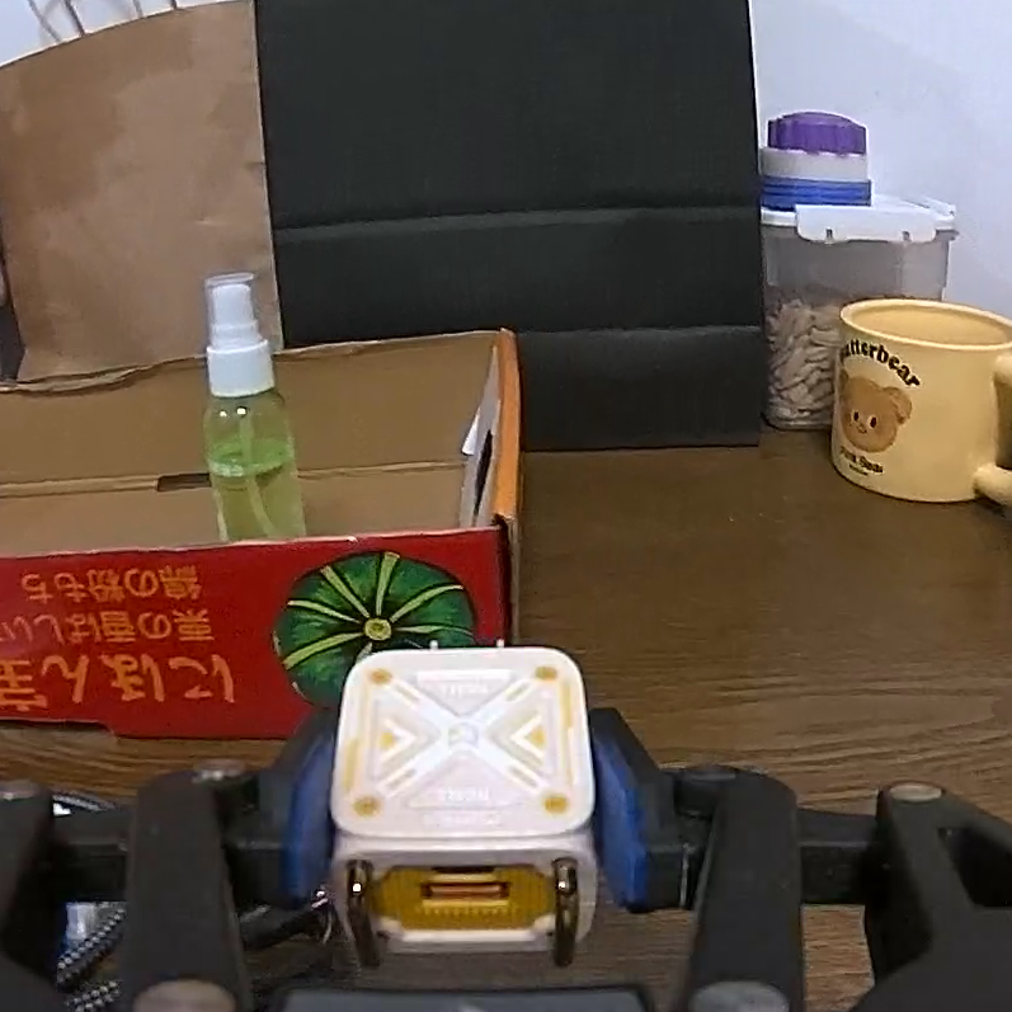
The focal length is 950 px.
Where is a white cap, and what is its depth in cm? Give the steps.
Position in the image: (241, 361)
Endpoints: (226, 273), (243, 395)
Span in the image = sqrt((243 - 226)^2 + (395 - 273)^2) = 123 px
Physical span ≈ 4.3 cm
Distance = focal length * physical span / span in the image = 950 * 4.3 / 123 = 33.2 cm
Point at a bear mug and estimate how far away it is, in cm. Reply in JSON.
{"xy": [940, 384], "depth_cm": 38.0}
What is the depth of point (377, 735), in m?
0.121
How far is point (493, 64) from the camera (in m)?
0.432
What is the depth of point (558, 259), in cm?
46.4
